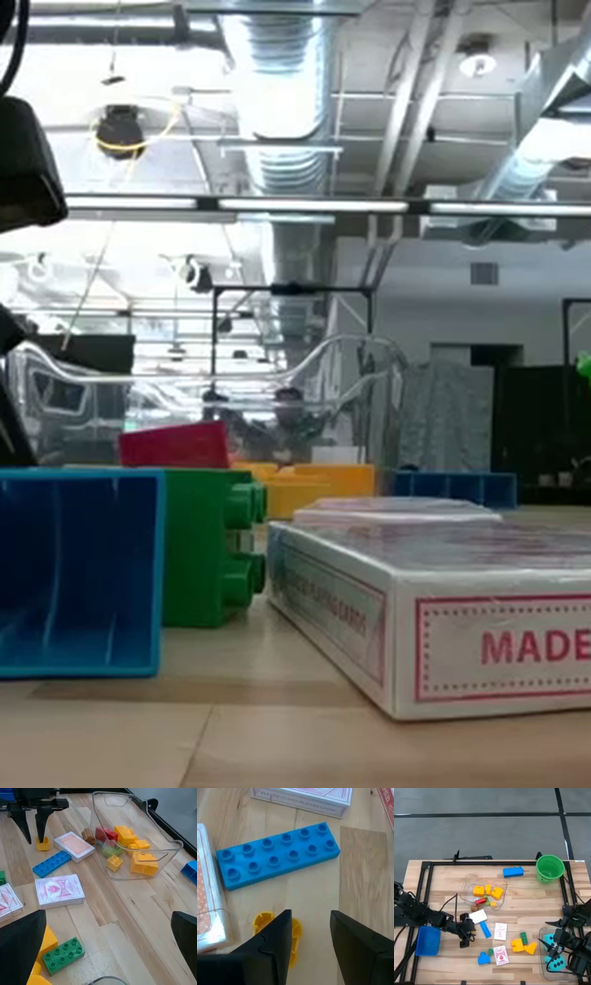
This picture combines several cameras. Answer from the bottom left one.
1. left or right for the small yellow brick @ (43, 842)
Left
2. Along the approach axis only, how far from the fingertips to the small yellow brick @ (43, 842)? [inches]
14.5 in
